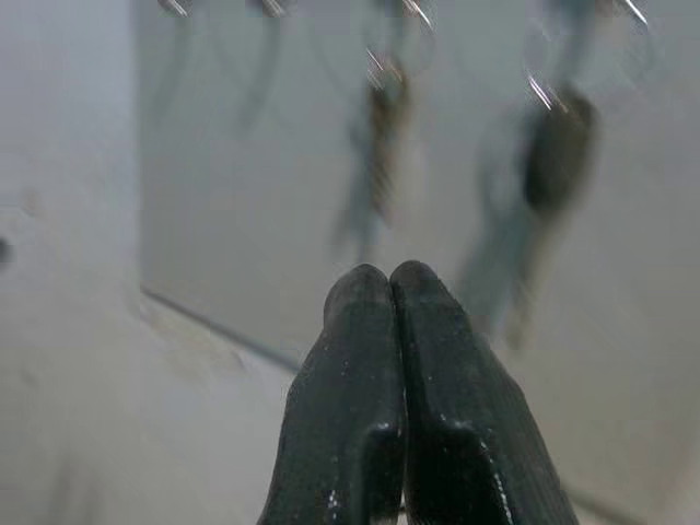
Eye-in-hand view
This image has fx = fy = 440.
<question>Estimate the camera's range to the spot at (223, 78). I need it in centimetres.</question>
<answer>Estimated at 22.3 cm.</answer>
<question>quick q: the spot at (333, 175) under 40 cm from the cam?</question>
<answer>yes</answer>
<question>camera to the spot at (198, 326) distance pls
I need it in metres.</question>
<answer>I'd estimate 0.285 m.</answer>
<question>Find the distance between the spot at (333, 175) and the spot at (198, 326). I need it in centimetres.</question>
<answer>roughly 14.7 cm</answer>
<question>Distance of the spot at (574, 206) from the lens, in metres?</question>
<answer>The depth is 0.151 m.</answer>
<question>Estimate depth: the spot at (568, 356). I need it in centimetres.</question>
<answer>Depth: 16.4 cm.</answer>
